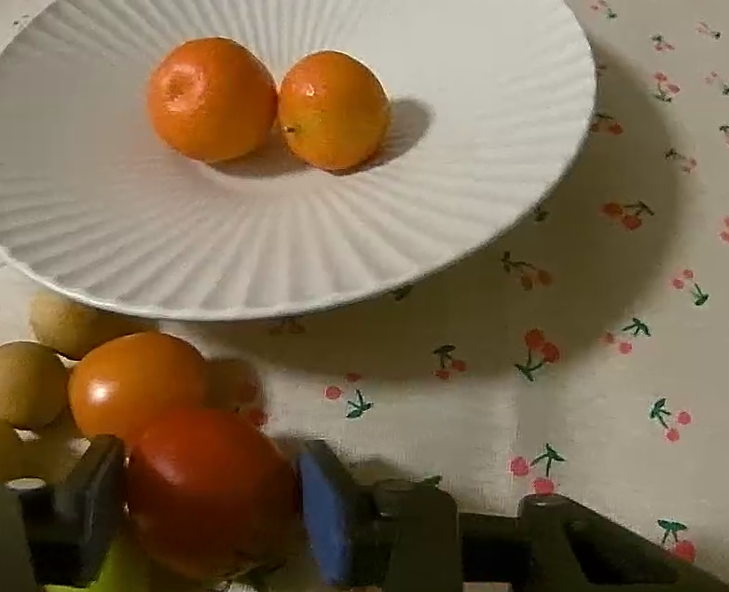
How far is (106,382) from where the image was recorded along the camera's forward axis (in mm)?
163

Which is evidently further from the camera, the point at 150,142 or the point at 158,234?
the point at 150,142

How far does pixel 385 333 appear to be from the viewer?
196 mm

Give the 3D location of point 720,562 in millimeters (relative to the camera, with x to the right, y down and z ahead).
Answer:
(95, 66, 153)

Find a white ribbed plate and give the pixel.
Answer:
(123,260)

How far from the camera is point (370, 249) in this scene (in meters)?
0.17

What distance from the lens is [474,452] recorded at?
175 millimetres

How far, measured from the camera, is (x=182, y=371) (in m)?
0.17

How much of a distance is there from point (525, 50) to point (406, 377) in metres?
0.11

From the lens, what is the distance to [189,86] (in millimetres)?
205

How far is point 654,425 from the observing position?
0.582 feet

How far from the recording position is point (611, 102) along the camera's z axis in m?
0.26

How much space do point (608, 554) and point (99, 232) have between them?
0.515 ft

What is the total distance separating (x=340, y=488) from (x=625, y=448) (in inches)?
4.00

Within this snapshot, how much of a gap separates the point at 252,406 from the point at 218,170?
88 millimetres

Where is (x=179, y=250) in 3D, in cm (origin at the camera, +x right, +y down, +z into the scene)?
(-5.0, -1.3, 18.4)

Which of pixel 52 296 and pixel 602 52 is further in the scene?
pixel 602 52

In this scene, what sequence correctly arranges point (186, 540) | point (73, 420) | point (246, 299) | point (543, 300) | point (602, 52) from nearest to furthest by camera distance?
point (186, 540)
point (246, 299)
point (73, 420)
point (543, 300)
point (602, 52)
